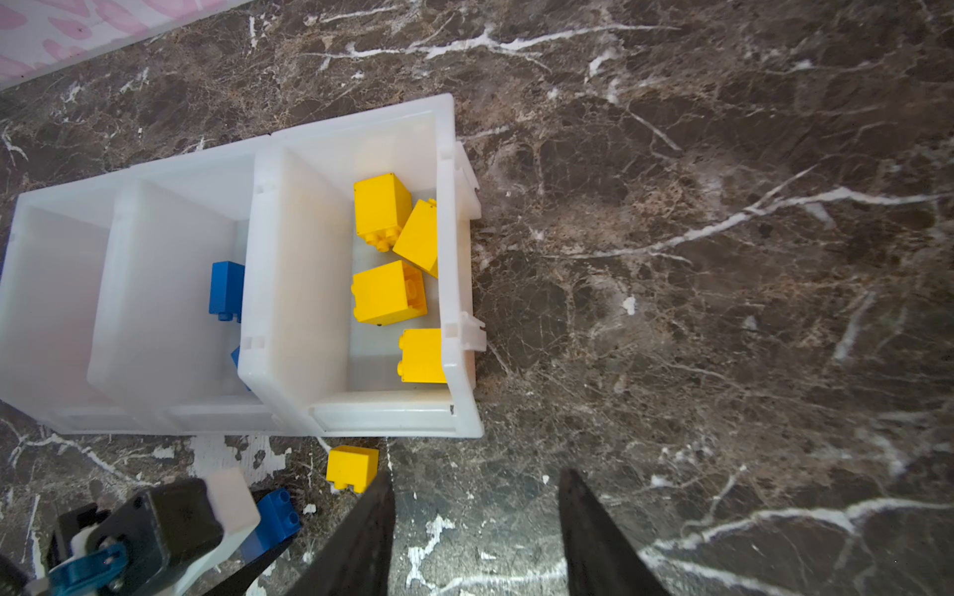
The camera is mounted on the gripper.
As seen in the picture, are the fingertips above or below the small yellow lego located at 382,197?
below
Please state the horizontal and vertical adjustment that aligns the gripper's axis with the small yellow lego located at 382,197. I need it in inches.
2.4 left / 1.6 up
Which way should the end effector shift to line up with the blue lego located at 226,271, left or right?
left
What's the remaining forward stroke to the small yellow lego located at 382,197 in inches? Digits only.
7.2
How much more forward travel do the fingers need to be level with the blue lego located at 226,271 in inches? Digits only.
7.2
